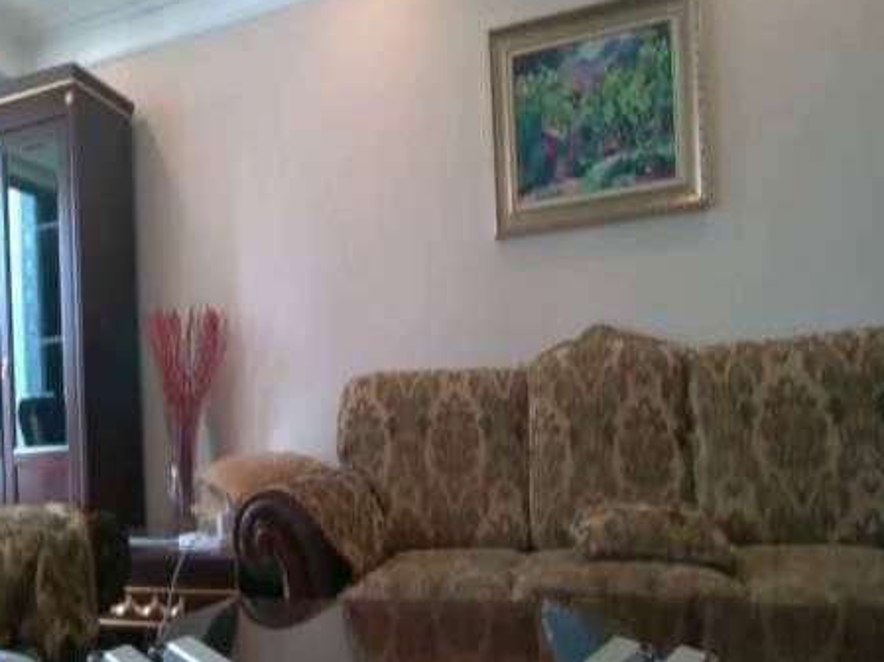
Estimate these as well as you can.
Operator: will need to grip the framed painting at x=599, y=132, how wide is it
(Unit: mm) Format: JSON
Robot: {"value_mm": 783}
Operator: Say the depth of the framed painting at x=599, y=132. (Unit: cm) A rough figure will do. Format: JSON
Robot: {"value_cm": 254}
